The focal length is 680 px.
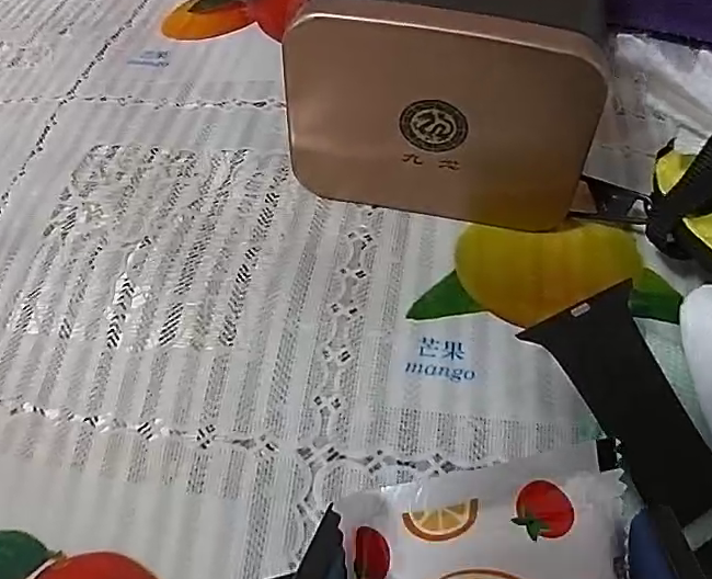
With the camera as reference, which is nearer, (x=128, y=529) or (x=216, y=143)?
(x=128, y=529)

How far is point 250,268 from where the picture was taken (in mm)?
184

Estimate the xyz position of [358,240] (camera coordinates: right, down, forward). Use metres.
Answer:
(0.001, -0.014, 0.191)

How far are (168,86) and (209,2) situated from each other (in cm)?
6.0

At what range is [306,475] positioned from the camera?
14.8cm

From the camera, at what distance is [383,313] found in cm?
17.4

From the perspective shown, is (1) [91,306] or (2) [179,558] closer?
(2) [179,558]

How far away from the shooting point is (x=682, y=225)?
163 mm

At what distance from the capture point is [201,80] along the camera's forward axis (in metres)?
0.237

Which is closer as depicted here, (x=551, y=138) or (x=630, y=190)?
(x=551, y=138)

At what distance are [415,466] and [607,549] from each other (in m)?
0.056

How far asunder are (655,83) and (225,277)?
0.412 ft

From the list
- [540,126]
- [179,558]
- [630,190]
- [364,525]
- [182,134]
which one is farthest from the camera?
[182,134]

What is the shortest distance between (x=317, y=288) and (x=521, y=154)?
0.064m

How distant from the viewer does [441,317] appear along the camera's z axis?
173mm

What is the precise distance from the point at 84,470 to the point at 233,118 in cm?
12.6

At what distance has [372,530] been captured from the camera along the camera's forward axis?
0.374 ft

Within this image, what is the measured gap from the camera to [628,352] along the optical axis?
0.146m

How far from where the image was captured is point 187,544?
5.46 inches

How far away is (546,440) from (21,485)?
129 mm

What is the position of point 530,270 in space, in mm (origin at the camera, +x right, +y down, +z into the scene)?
(48, -6, 183)

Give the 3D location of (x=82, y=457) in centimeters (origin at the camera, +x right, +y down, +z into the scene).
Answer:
(-6.8, 3.8, 15.2)

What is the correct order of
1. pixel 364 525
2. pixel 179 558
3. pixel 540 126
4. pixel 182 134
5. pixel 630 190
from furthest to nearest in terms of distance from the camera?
pixel 182 134 → pixel 630 190 → pixel 540 126 → pixel 179 558 → pixel 364 525
